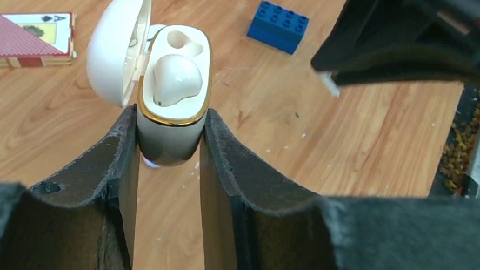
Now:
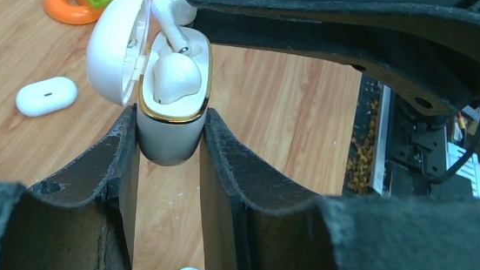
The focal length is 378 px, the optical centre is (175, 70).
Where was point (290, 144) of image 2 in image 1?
[383, 118]
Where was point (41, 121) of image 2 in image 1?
hidden
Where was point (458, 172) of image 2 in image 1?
out of view
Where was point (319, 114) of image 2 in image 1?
[419, 93]
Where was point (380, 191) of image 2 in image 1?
[478, 181]
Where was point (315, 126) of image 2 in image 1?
[413, 105]
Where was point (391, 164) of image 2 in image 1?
out of view
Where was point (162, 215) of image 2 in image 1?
hidden
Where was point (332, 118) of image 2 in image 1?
[433, 99]
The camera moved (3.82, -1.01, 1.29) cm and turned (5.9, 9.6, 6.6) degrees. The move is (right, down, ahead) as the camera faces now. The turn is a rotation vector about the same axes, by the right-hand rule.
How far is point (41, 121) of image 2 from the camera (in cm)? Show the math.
Same point in image 1: hidden, so can't triangulate
Estimated depth ≈ 42.2 cm
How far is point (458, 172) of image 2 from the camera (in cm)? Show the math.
Same point in image 1: out of view, so can't triangulate
Estimated depth ≈ 46.1 cm
